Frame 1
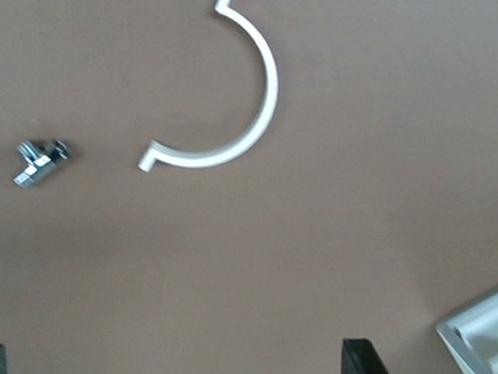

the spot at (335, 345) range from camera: 64.5 cm
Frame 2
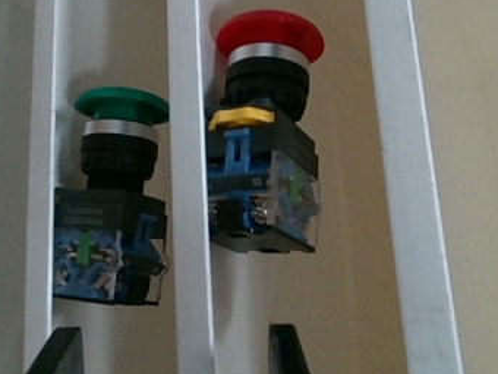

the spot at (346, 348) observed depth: 25.7 cm
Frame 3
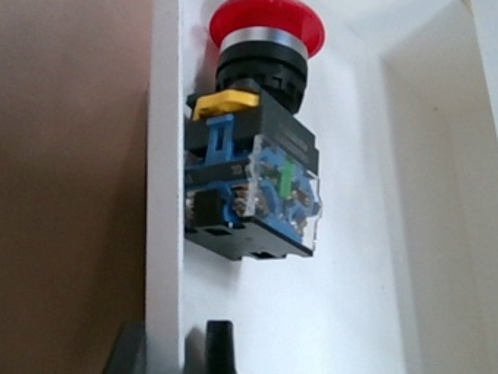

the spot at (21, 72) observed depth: 29.8 cm
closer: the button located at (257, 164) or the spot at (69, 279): the button located at (257, 164)
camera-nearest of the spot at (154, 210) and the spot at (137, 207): the spot at (154, 210)
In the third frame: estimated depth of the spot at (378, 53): 32.3 cm
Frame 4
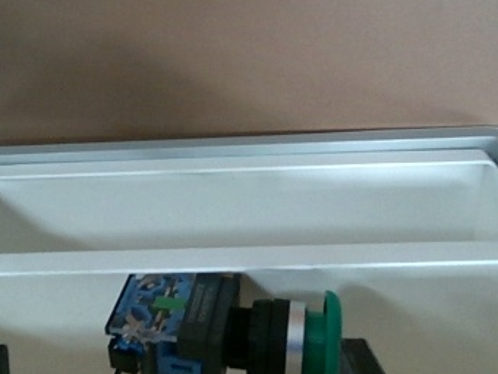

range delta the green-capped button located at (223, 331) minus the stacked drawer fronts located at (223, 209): -7.9 cm
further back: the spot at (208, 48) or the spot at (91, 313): the spot at (208, 48)
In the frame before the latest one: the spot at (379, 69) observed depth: 32.2 cm
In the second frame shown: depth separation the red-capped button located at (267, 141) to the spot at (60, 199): 3.1 cm
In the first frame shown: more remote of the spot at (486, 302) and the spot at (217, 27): the spot at (486, 302)
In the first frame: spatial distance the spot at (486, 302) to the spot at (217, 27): 40.4 cm
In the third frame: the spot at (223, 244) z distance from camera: 18.3 cm
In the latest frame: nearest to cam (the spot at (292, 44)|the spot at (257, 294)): the spot at (257, 294)
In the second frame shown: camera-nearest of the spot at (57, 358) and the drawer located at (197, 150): the spot at (57, 358)
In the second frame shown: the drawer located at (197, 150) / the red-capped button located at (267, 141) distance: 2.2 cm
